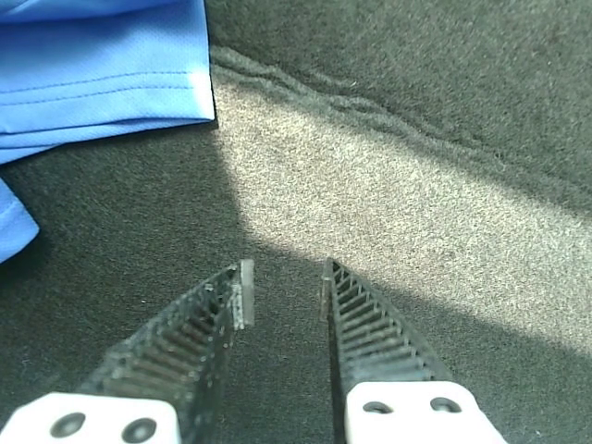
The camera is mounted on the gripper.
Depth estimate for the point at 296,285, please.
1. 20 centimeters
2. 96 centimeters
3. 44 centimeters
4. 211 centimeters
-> 1.
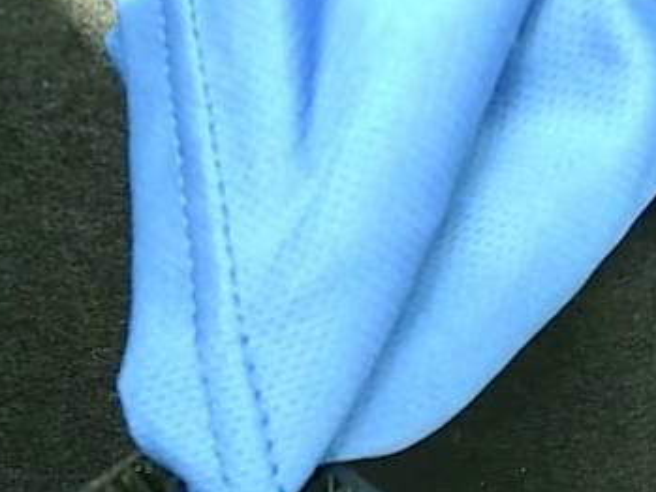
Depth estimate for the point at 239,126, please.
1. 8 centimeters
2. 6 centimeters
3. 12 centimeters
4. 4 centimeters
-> 3.
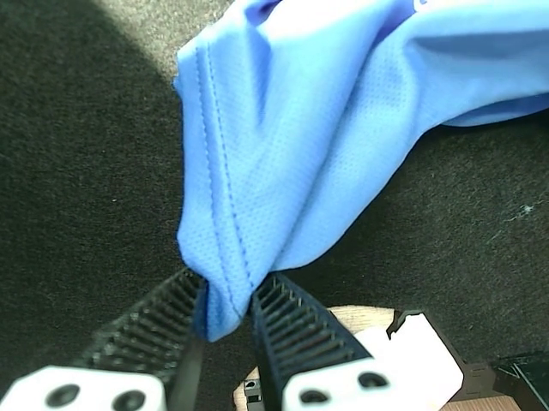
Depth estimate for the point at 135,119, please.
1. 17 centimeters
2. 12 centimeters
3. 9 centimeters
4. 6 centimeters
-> 1.
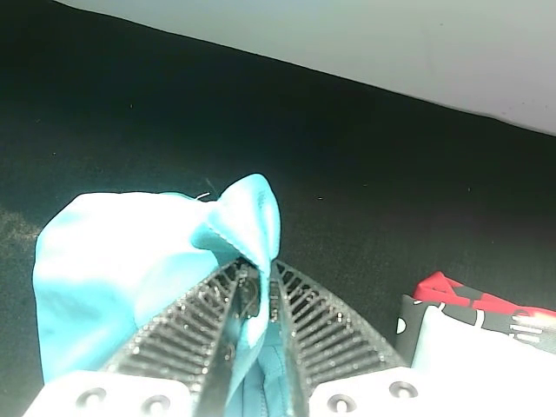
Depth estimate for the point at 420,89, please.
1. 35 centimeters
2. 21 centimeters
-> 1.
